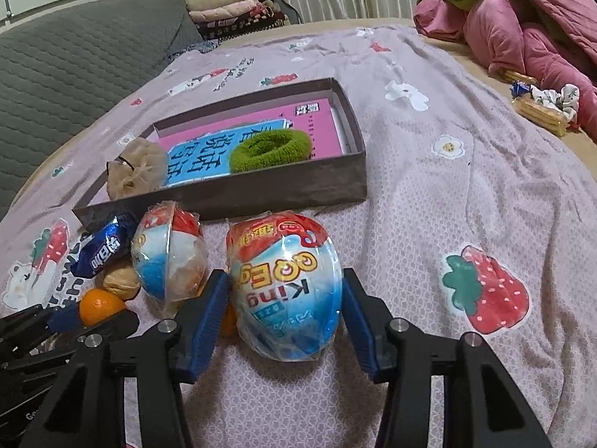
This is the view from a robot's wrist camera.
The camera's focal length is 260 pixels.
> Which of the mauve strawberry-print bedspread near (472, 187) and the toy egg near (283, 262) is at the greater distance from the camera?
mauve strawberry-print bedspread
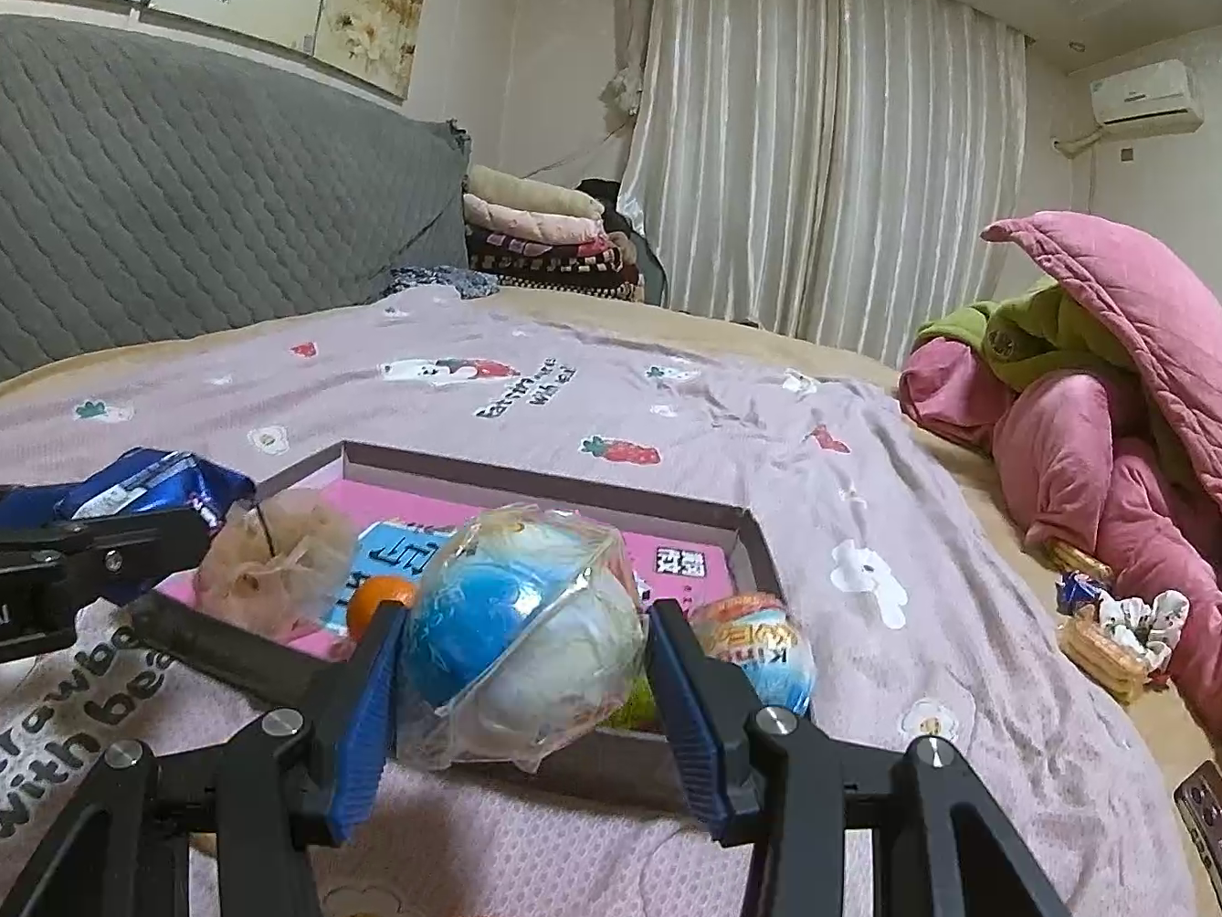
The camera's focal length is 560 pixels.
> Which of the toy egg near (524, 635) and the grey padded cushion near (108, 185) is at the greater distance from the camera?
grey padded cushion
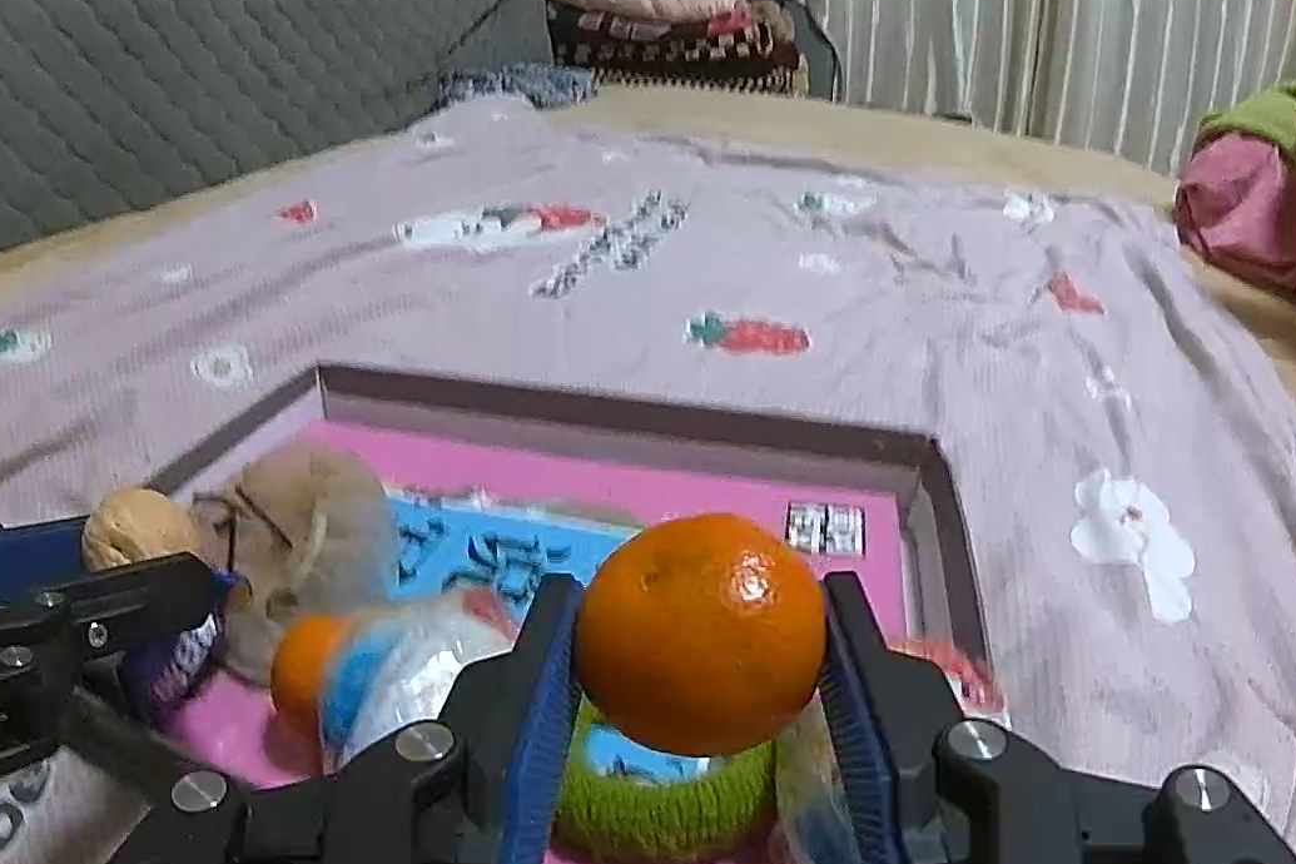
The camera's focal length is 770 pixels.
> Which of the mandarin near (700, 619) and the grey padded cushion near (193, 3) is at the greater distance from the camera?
grey padded cushion
